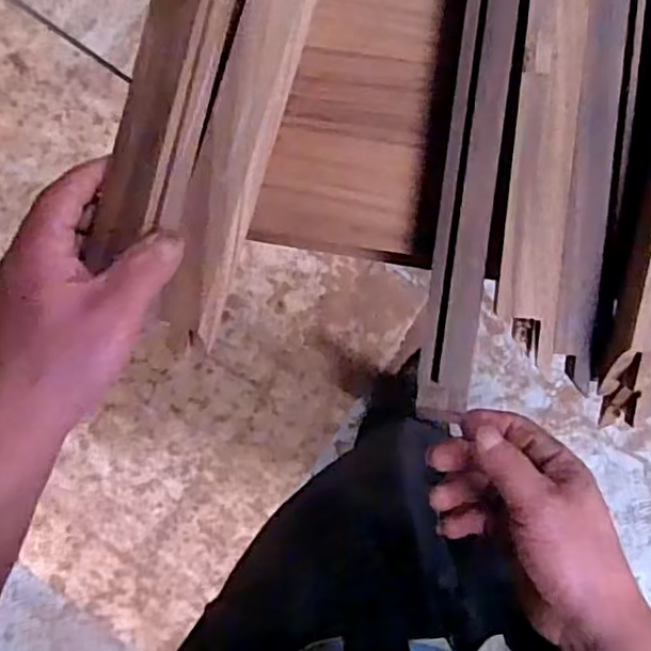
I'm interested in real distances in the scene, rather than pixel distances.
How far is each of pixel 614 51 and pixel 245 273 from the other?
3.212 ft

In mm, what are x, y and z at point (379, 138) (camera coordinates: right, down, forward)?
(36, -121, 415)

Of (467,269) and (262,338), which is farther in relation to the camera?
(262,338)

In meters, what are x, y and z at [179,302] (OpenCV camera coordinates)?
(-0.083, -0.017, 0.414)

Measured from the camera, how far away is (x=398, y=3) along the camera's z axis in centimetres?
40.3

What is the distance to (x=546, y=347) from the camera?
0.38m

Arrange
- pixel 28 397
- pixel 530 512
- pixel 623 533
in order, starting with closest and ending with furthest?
pixel 28 397 < pixel 530 512 < pixel 623 533

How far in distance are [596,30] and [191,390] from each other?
42.39 inches

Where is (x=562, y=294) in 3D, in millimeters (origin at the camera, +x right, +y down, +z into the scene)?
(140, -19, 374)

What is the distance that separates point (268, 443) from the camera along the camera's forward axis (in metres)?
1.31

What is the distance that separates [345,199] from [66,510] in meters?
1.14

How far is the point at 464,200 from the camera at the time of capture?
1.227ft

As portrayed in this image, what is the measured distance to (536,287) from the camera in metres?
0.38

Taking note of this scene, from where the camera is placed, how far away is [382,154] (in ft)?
1.36

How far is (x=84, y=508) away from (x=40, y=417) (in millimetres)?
1118

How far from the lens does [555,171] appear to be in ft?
1.20

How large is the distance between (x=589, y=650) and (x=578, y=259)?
205mm

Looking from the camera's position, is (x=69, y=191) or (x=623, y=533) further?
(x=623, y=533)

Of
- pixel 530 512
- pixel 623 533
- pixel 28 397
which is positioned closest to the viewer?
pixel 28 397

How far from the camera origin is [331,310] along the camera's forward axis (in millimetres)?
1266

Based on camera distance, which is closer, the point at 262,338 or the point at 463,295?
the point at 463,295

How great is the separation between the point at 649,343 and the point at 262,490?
41.44 inches

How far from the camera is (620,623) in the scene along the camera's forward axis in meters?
0.34
